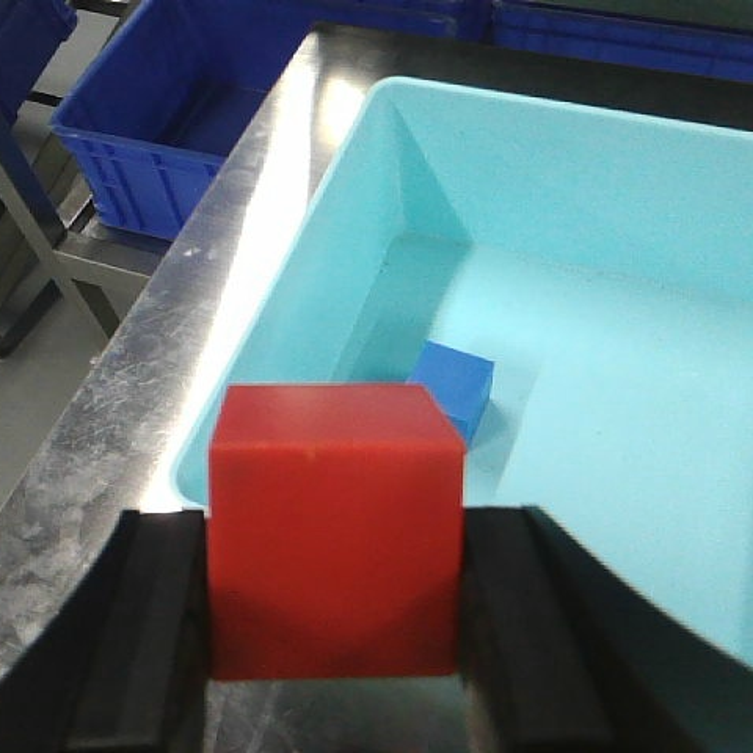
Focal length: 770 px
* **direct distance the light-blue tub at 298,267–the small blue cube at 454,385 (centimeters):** 8.9
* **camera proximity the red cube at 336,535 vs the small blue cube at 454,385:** red cube
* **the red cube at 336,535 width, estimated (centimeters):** 3.3
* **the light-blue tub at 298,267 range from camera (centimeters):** 33.5
